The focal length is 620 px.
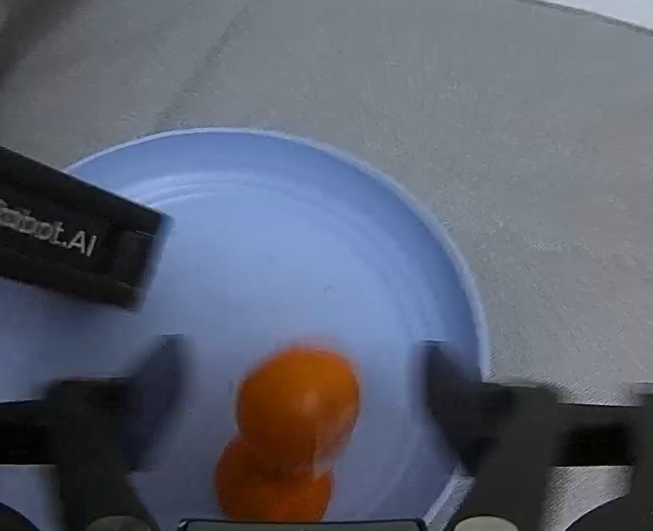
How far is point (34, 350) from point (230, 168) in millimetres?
111

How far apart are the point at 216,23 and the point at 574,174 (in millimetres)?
221

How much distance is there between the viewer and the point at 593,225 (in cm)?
26.6

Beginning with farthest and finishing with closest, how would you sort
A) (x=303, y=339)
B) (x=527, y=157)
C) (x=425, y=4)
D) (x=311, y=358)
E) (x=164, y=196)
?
1. (x=425, y=4)
2. (x=527, y=157)
3. (x=164, y=196)
4. (x=303, y=339)
5. (x=311, y=358)

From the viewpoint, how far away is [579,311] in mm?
240

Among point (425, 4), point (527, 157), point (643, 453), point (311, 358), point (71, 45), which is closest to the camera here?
point (643, 453)

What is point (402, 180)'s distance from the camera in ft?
0.922

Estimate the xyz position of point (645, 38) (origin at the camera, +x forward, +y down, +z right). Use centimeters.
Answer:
(35.1, -14.3, 21.1)

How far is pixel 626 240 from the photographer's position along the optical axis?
0.857ft

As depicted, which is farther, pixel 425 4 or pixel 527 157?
pixel 425 4

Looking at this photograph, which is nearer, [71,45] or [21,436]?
[21,436]

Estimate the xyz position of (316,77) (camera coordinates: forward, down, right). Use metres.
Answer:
(0.322, -0.100, -0.005)

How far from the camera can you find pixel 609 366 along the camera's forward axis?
0.740 feet

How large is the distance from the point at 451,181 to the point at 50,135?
0.200 meters

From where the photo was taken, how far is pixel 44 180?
0.102 metres

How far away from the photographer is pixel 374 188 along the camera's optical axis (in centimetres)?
24.7

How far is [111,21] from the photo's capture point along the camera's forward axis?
1.147 ft

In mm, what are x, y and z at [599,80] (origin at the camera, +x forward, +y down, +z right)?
(326, -103, 159)

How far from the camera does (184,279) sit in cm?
24.1

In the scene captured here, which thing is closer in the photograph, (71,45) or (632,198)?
(632,198)

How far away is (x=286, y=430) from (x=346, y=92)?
0.229 m

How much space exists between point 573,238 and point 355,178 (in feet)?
0.332
